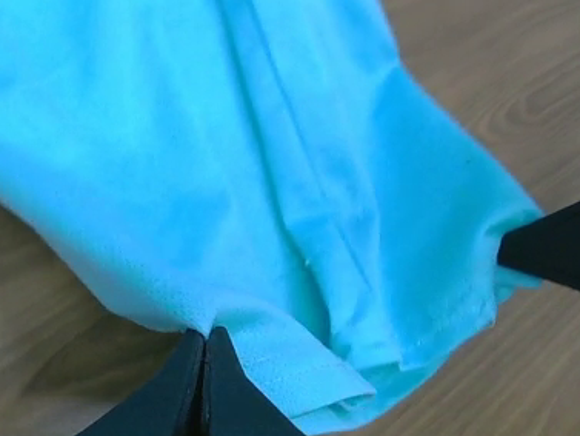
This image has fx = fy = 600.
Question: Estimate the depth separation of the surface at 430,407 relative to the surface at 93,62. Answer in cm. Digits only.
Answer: 6.1

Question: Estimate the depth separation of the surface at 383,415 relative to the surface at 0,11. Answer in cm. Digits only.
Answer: 6.0

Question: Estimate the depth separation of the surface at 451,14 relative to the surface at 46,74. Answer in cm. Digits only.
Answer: 15.5

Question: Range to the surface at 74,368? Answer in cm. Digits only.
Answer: 20.0

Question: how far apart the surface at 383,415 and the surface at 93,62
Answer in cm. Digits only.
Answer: 19.3

